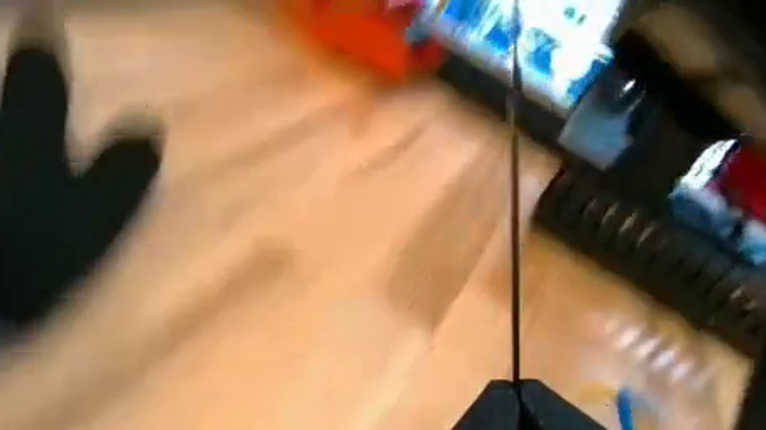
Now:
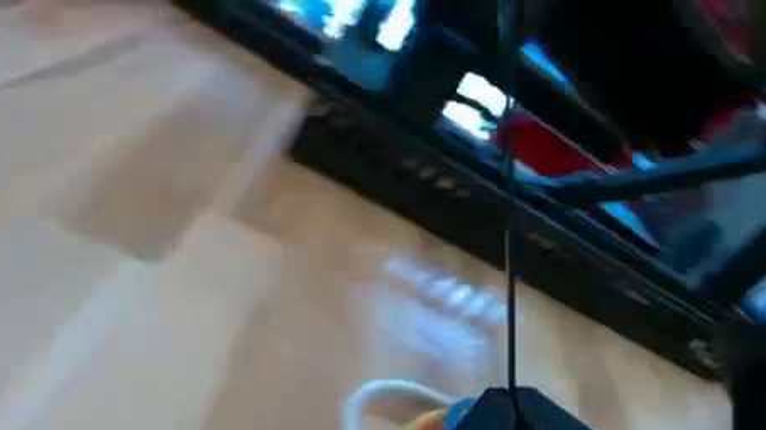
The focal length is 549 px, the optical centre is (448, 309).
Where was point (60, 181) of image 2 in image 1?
[372, 260]
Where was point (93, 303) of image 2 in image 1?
[392, 363]
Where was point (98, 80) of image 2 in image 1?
[396, 171]
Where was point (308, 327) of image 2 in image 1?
hidden
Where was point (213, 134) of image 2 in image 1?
[475, 213]
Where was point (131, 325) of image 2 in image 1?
[416, 383]
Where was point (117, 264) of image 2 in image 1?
[407, 331]
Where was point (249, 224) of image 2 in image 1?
[501, 296]
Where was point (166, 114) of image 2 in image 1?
[441, 196]
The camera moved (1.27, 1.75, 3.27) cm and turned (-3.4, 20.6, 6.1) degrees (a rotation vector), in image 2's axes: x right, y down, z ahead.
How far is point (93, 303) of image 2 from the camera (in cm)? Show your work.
Match in image 1: (392, 363)
Lens distortion: small
With the camera's turn undone = (392, 363) rotated by (3.4, -20.6, -6.1) degrees = (182, 352)
Shift in x = 182 − 93 = 89 px
Pixels from centre = 182 − 448 = -266 px
Depth = (focal length × move right − pixels from centre × move ahead) / shift = (549 × 1.27 − (-266) × 3.27) / 89 = (697.23 − (-869.82)) / 89 = 1567.05 / 89 = 17.6 cm
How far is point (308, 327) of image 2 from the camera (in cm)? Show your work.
Match in image 1: hidden, so can't triangulate
Depth by eye ≈ 22.1 cm
